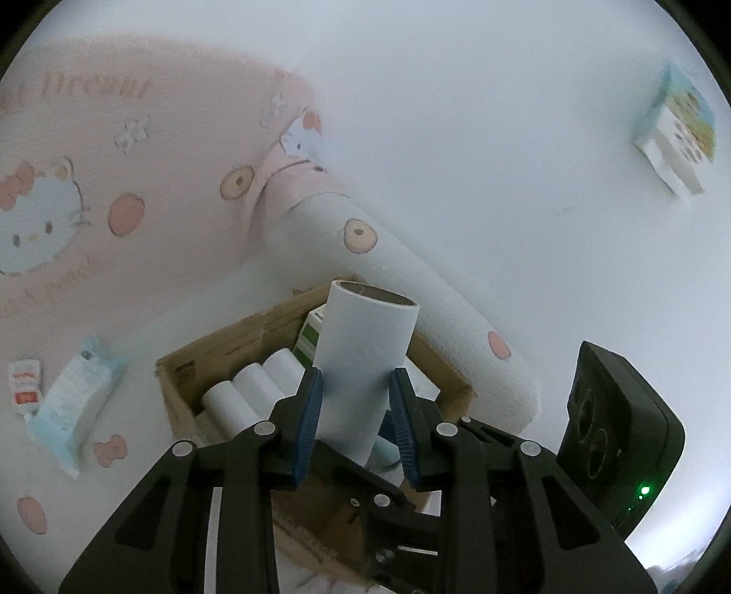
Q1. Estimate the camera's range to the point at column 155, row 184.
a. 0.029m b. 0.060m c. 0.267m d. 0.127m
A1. c

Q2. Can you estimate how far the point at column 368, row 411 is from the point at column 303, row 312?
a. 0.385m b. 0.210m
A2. b

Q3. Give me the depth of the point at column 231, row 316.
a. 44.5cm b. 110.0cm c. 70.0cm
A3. a

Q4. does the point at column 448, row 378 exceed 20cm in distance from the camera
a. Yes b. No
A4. a

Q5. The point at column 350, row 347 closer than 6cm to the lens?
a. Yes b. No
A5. b

